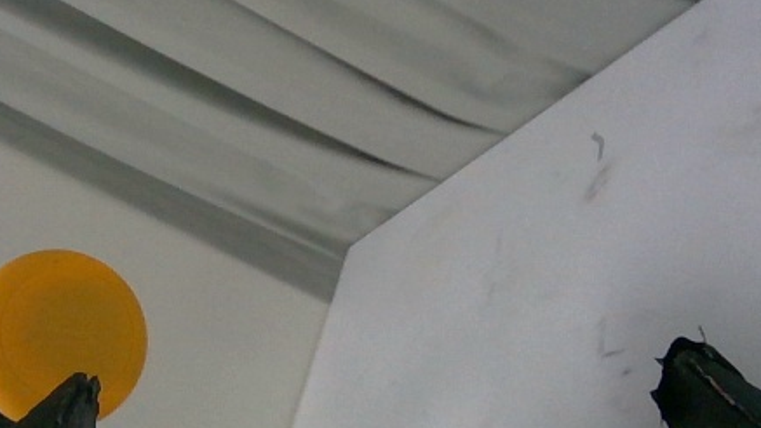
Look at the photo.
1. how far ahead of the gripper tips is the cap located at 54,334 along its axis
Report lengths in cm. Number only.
3.7
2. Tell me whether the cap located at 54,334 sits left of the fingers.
yes
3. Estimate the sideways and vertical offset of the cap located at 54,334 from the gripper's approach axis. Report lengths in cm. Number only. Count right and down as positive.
(-5.8, 2.3)
